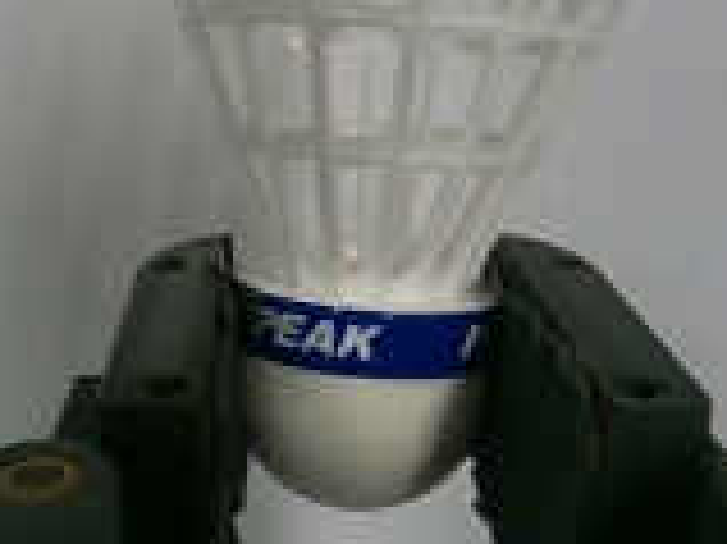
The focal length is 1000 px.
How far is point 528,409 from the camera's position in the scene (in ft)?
0.295

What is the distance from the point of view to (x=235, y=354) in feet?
0.313

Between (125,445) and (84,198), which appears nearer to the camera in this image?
(125,445)

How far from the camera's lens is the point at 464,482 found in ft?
0.596

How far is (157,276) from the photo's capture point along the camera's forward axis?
98 millimetres

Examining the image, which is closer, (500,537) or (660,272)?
(500,537)

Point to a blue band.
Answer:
(372, 340)

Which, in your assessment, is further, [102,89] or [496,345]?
[102,89]

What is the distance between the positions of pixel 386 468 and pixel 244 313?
2.0 centimetres

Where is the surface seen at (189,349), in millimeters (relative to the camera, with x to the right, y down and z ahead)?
(-15, 7, 83)

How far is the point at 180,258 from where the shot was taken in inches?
4.11

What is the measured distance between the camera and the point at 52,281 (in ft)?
0.592

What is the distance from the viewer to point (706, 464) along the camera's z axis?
77 mm

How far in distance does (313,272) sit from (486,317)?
0.017 meters

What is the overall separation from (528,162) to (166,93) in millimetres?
114

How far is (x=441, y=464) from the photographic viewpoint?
98 mm

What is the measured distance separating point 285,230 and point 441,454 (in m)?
0.027

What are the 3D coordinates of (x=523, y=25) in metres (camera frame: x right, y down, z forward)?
(0.012, -0.019, 0.079)
